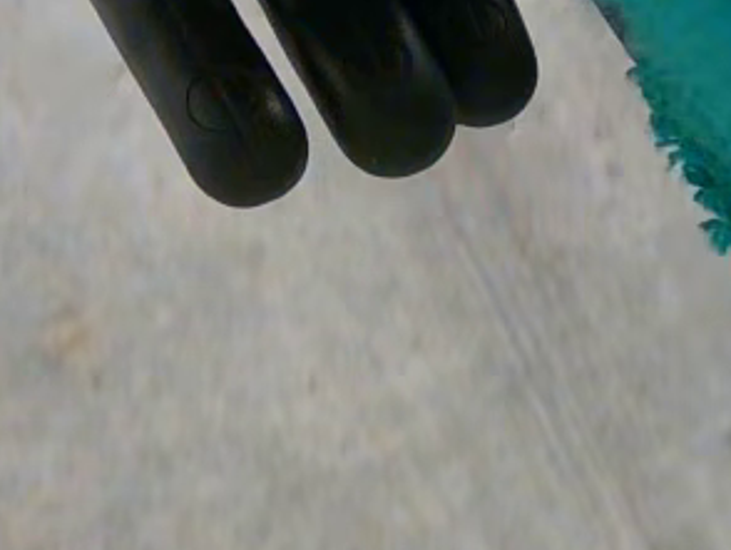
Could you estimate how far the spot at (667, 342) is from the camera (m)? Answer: Roughly 0.654 meters.
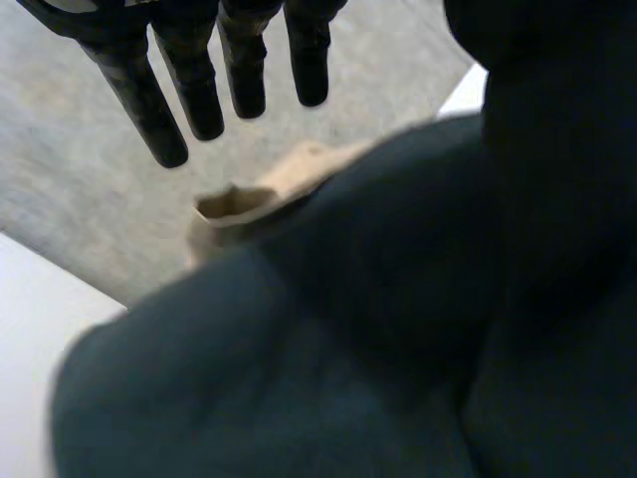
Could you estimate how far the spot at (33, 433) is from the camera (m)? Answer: Roughly 0.372 meters.
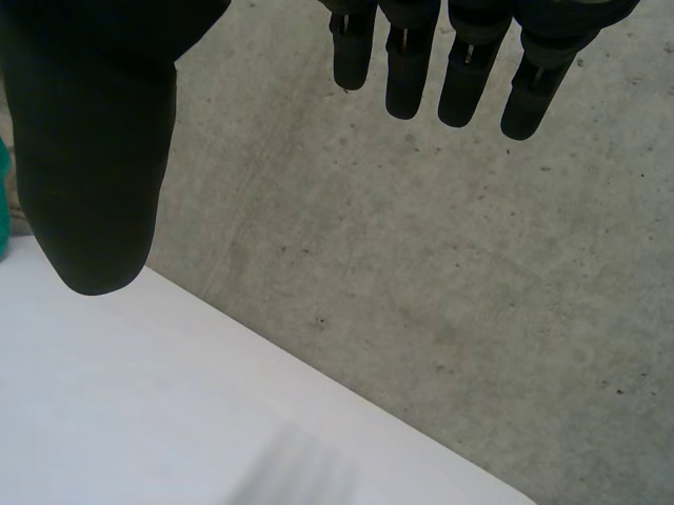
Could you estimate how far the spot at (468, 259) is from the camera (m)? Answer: Roughly 0.629 meters.
